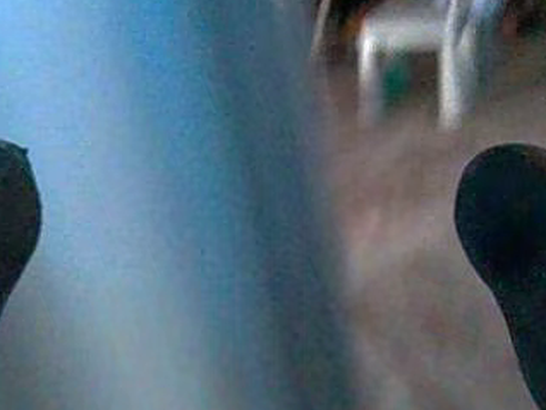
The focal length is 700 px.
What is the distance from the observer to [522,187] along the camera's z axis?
9.5cm

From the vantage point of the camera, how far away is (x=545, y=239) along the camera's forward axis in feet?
0.293

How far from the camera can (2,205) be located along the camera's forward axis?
85 mm

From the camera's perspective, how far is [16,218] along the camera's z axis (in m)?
0.090
